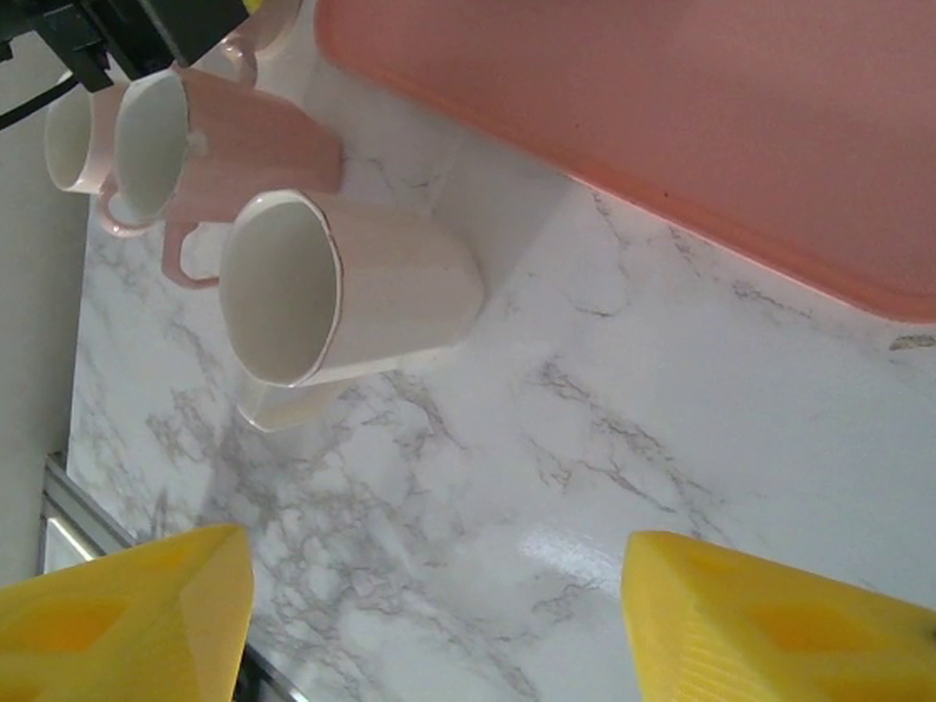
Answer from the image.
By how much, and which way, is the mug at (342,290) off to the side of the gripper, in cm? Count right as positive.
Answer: -3.7
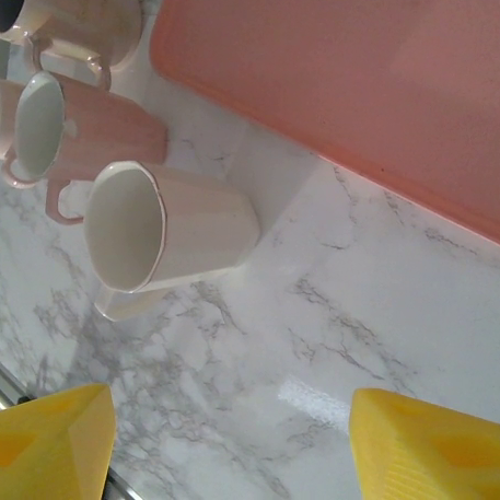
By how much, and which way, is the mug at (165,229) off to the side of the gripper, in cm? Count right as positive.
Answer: -3.9
